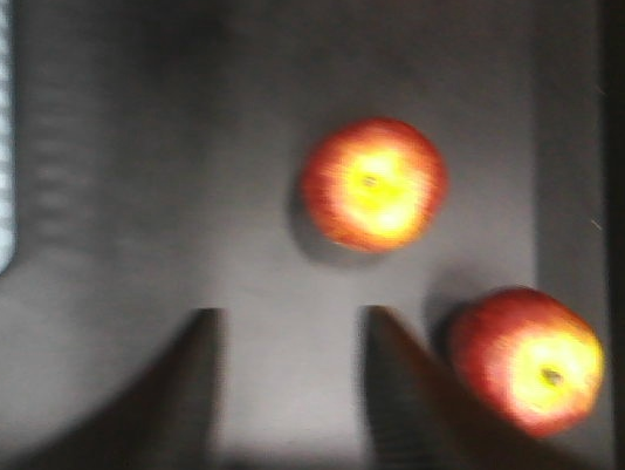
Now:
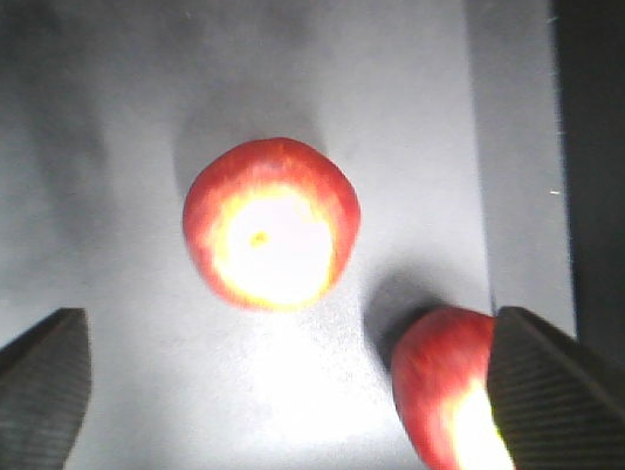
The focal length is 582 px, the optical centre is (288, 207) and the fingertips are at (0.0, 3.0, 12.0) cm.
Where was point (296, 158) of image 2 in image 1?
[408, 131]
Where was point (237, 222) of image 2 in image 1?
[358, 164]
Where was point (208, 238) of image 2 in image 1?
[333, 171]
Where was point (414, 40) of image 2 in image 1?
[493, 89]
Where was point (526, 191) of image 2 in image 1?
[572, 218]
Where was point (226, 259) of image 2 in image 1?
[344, 188]
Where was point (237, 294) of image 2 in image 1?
[343, 219]
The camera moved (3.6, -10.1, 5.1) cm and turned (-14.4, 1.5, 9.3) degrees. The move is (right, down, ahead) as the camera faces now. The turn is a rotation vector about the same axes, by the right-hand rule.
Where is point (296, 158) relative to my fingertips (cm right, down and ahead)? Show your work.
Same point in image 1: (408, 131)
Lens distortion: small
With the camera's turn undone = (408, 131) rotated by (14.4, -1.5, -9.3) degrees = (373, -44)
Disparity in y = -44 − 158 = -202 px
Pixels from centre = -44 − 207 = -251 px
Depth = (focal length × move down − pixels from centre × move ahead) / disparity = (582 × (-10.1) − (-251) × 5.1) / (-202) = (-5878.2 − (-1280.1)) / (-202) = -4598.1 / (-202) = 22.8 cm
Right of the camera = (x − centre x) × depth / focal length = (296 − 288) × 22.8 / 582 = 0.3 cm
Down from the camera = (y − centre y) × depth / focal length = (158 − 207) × 22.8 / 582 = -1.9 cm
Offset = (right, down, depth) − fingertips = (0.3, -1.9, 22.8) − (0.0, 3.0, 12.0) = (0.3, -4.9, 10.8) cm
Between the fingers? no
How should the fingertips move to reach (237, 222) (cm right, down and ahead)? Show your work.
Same point in image 1: (358, 164)
Lens distortion: small
With the camera's turn undone = (358, 164) rotated by (14.4, -1.5, -9.3) degrees = (325, 1)
Disparity in y = 1 − 222 = -221 px
Pixels from centre = 1 − 207 = -206 px
Depth = (focal length × move down − pixels from centre × move ahead) / disparity = (582 × (-10.1) − (-206) × 5.1) / (-221) = (-5878.2 − (-1050.6)) / (-221) = -4827.6 / (-221) = 21.8 cm
Right of the camera = (x − centre x) × depth / focal length = (237 − 288) × 21.8 / 582 = -1.9 cm
Down from the camera = (y − centre y) × depth / focal length = (222 − 207) × 21.8 / 582 = 0.6 cm
Offset = (right, down, depth) − fingertips = (-1.9, 0.6, 21.8) − (0.0, 3.0, 12.0) = (-1.9, -2.4, 9.8) cm
Between the fingers? no
